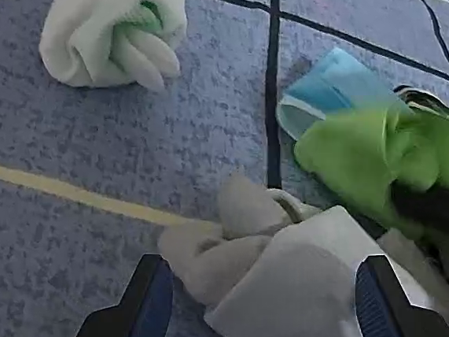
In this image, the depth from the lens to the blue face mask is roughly 239 mm.
